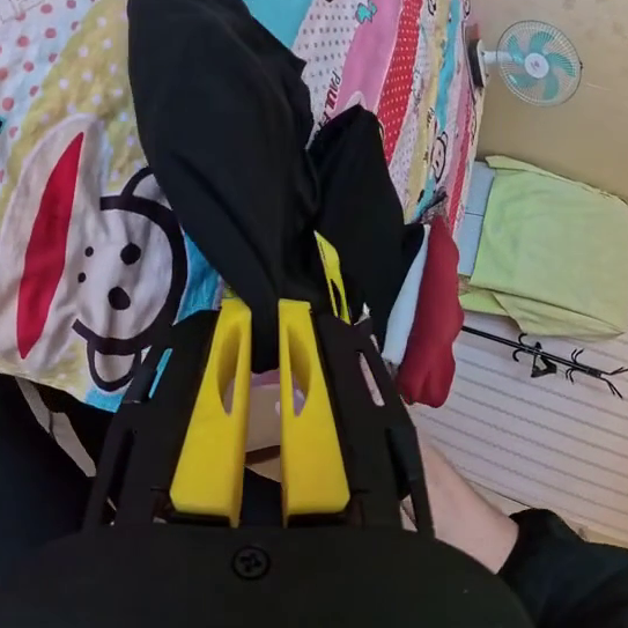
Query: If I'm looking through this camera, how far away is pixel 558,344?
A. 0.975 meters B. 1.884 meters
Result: B. 1.884 meters
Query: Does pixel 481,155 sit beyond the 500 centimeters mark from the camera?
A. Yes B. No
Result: B. No
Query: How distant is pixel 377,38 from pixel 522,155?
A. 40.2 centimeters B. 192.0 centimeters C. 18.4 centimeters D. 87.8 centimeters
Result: B. 192.0 centimeters
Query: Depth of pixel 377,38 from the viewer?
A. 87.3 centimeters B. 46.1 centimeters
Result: B. 46.1 centimeters
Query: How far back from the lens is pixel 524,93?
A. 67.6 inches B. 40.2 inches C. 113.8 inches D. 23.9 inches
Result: B. 40.2 inches
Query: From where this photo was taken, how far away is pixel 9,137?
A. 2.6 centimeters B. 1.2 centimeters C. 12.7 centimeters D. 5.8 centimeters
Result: C. 12.7 centimeters
